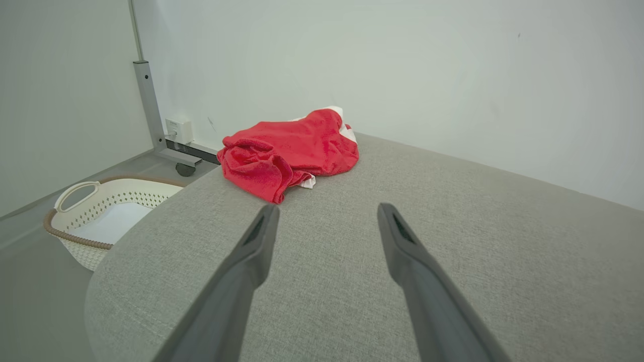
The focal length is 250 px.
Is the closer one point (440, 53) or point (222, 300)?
point (222, 300)

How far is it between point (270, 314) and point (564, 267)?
293 mm

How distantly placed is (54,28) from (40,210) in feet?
1.606

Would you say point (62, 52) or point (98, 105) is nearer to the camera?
point (62, 52)

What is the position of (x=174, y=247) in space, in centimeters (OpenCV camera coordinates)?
(-14.0, 7.3, 23.8)

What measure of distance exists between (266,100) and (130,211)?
0.514 m

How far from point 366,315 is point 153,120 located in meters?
1.007

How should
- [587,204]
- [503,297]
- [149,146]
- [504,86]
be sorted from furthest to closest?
[149,146] > [504,86] > [587,204] > [503,297]

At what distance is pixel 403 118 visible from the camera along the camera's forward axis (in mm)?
689

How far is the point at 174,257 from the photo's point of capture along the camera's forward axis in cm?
22.9

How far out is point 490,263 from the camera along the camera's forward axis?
0.239 meters

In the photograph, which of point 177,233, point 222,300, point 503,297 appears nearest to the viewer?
point 222,300

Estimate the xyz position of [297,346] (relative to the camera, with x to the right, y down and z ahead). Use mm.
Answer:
(-15, 125, 174)

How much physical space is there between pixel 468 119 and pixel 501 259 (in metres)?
0.490

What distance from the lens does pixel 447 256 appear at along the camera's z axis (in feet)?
0.795

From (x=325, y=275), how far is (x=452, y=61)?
60.5cm

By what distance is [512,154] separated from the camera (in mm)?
626

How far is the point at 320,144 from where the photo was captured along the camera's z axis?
0.359m

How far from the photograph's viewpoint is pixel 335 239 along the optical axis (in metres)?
0.250

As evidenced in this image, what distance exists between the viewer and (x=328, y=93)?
73.9cm

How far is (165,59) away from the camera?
0.912 meters

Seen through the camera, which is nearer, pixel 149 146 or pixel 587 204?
pixel 587 204

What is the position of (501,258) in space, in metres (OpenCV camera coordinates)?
(0.185, 0.088, 0.244)
